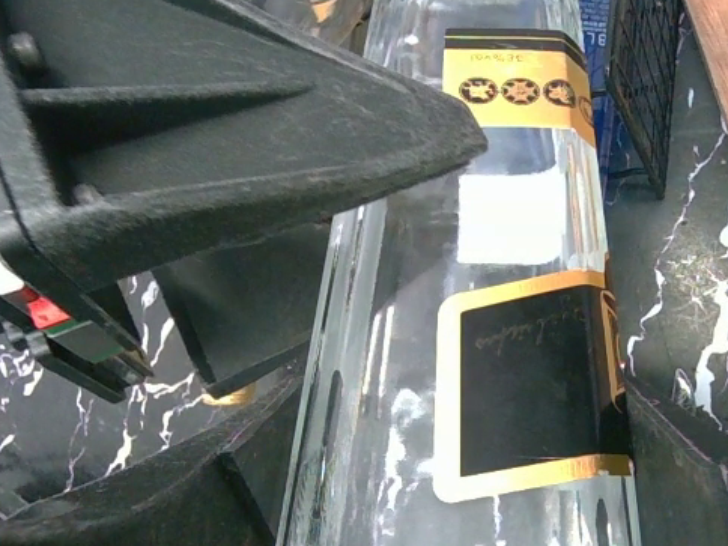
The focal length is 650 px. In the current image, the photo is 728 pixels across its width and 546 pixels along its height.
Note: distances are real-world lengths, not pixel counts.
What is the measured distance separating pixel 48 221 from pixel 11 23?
0.05 meters

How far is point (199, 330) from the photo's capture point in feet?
0.69

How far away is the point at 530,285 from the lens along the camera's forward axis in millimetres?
130

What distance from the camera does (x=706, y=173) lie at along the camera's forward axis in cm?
30.7

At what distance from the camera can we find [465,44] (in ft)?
0.56

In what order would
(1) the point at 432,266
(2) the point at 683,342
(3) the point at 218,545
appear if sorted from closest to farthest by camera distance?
1. (3) the point at 218,545
2. (1) the point at 432,266
3. (2) the point at 683,342

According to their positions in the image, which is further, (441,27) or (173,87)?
(441,27)

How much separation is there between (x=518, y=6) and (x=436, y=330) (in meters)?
0.10

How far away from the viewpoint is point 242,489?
0.10 meters

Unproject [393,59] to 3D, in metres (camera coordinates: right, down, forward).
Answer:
(0.008, -0.055, 0.172)

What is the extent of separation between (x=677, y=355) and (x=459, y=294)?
0.22 meters

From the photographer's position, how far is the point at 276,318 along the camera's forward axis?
8.28 inches

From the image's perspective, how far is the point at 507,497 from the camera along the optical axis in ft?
0.37

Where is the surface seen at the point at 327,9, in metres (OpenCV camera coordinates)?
(-0.012, -0.094, 0.242)

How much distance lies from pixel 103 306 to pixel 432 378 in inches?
2.40

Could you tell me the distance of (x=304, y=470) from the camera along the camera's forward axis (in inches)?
4.76

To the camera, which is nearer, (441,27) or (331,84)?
(331,84)

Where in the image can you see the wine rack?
(653,71)
